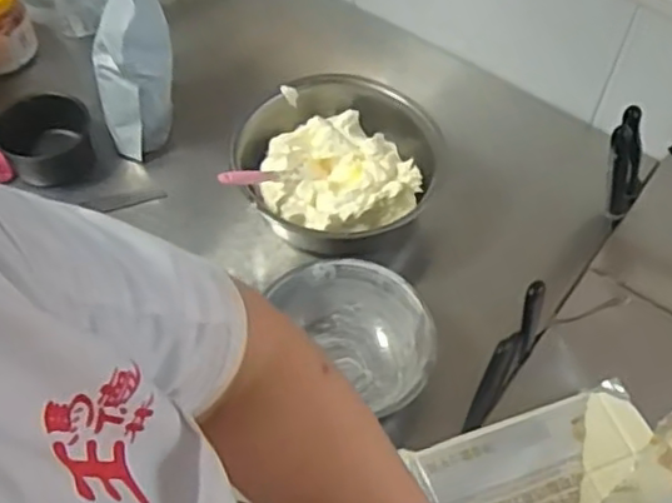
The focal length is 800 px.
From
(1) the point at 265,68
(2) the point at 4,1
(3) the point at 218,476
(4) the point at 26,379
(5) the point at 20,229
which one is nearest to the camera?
(4) the point at 26,379

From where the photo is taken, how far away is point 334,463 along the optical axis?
1.494 ft

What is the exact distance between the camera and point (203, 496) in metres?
0.34

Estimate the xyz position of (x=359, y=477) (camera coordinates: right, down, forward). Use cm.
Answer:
(1.3, 12.8, 45.4)

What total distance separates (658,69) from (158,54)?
23.13 inches

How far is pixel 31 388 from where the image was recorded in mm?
273

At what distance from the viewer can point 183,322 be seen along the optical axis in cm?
38.7

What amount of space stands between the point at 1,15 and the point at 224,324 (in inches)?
32.86

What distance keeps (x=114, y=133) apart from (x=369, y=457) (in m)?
0.67

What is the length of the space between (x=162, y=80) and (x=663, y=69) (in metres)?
0.59

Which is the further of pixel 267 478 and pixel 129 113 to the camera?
pixel 129 113

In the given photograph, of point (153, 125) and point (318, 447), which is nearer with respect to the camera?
point (318, 447)

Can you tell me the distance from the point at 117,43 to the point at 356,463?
0.63 meters

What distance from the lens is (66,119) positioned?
105.6 cm

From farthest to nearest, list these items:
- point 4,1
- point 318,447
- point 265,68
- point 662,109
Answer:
point 265,68, point 4,1, point 662,109, point 318,447

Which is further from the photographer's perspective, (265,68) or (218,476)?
(265,68)

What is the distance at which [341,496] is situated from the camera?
0.45m

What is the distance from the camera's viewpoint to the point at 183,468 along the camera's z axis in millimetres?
340

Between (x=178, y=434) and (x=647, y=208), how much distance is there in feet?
2.67

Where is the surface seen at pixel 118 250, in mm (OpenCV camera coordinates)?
(-100, 0, 369)

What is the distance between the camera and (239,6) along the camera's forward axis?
4.166 feet

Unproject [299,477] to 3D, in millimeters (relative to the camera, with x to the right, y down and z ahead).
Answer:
(-21, 128, 455)

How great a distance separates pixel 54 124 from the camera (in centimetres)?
106.4
